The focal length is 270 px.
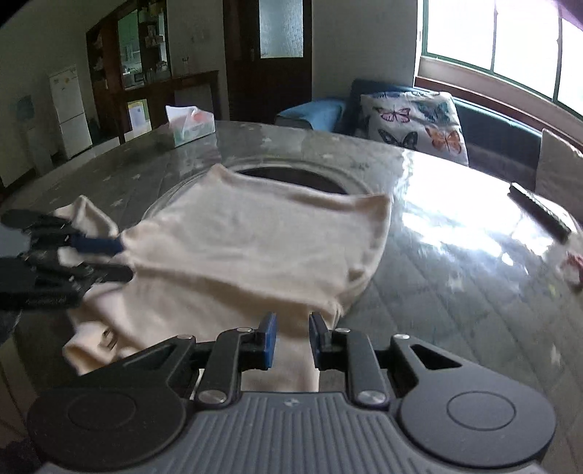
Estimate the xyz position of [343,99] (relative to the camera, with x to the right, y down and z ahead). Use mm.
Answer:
(377, -1099, 1677)

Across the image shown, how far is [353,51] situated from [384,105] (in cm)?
62.3

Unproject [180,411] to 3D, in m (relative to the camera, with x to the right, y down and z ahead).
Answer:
(-0.024, 0.034, 0.048)

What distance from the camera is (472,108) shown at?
127.8cm

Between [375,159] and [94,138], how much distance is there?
15.841 feet

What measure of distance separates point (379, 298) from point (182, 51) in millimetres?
3056

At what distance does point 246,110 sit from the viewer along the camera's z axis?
243.4 centimetres

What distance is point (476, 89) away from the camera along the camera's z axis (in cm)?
161.3

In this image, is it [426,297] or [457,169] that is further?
[457,169]

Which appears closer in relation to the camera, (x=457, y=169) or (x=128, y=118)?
(x=457, y=169)

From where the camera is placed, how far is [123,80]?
3.12 meters

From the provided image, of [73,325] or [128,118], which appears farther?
[128,118]

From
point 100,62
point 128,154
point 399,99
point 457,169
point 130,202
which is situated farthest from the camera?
point 100,62

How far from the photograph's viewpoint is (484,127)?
4.233ft

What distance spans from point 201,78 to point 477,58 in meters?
2.60

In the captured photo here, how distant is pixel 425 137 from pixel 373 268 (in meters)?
1.39

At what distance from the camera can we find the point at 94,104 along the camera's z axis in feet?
10.31

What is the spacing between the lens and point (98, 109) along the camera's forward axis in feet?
10.63

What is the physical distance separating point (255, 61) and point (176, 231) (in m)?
2.52

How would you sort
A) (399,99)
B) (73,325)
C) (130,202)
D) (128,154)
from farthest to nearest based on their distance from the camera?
(399,99) → (128,154) → (130,202) → (73,325)

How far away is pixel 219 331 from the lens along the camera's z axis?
20.3 cm

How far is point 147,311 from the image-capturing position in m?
0.21

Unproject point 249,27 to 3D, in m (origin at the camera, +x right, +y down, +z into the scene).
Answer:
(-0.393, -2.144, 1.872)
